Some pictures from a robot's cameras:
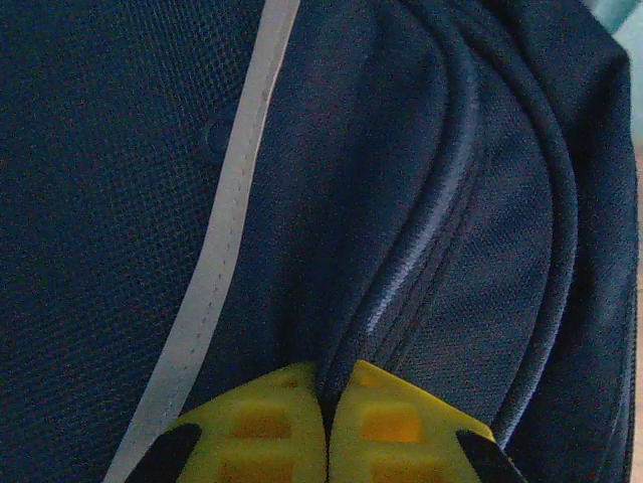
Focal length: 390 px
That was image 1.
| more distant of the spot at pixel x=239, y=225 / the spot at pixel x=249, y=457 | the spot at pixel x=239, y=225 |
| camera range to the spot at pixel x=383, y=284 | 80 millimetres |
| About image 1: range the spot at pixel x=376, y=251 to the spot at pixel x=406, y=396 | 30 millimetres |
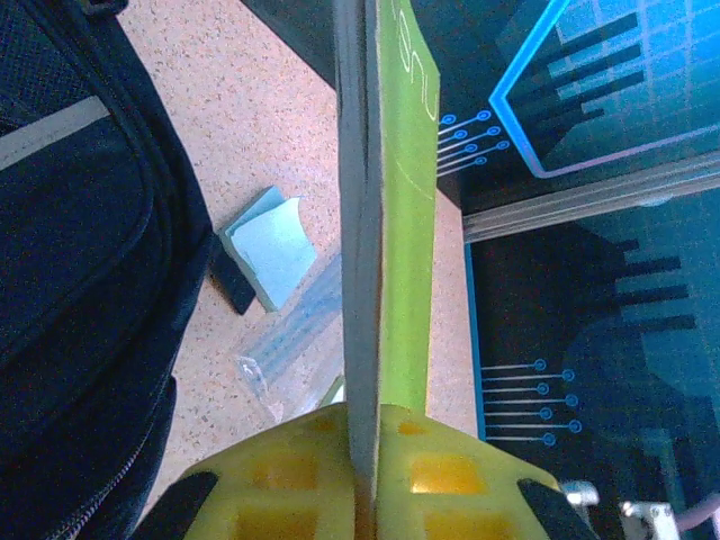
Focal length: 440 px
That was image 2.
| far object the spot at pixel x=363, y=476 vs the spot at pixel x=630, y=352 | the spot at pixel x=630, y=352 |
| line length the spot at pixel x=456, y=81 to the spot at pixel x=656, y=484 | 575 millimetres |
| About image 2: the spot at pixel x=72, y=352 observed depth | 170 millimetres |
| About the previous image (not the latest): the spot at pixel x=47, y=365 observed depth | 89 millimetres |
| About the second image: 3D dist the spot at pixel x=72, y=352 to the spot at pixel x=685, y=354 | 701 millimetres |
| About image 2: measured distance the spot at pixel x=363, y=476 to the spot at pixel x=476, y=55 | 486 millimetres |
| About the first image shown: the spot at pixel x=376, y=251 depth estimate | 84 millimetres |
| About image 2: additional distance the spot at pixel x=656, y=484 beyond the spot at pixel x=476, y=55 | 113 millimetres |
